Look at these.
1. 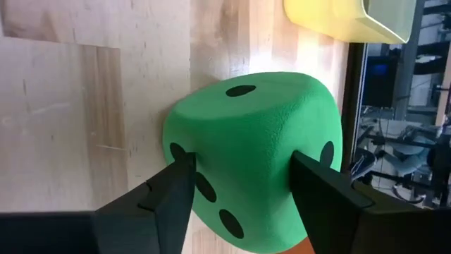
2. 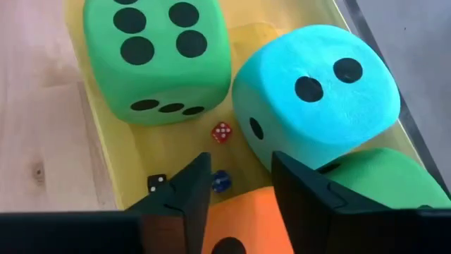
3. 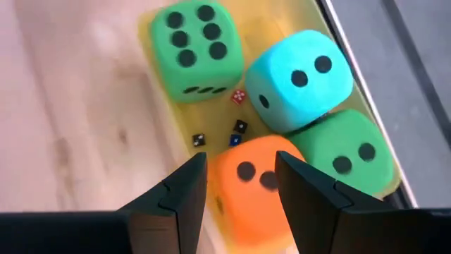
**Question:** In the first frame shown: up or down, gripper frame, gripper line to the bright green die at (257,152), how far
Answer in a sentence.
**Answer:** The vertical component of the bright green die at (257,152)'s offset from the gripper axis, in the wrist image, is 1.6 cm up.

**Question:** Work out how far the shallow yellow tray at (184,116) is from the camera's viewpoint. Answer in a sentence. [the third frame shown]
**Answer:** The distance from the camera to the shallow yellow tray at (184,116) is 27.6 cm.

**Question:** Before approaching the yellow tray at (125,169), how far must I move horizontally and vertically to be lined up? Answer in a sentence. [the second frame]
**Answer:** To center the yellow tray at (125,169) on the tool axis, the gripper moves 8.9 cm to the left and 3.9 cm down.

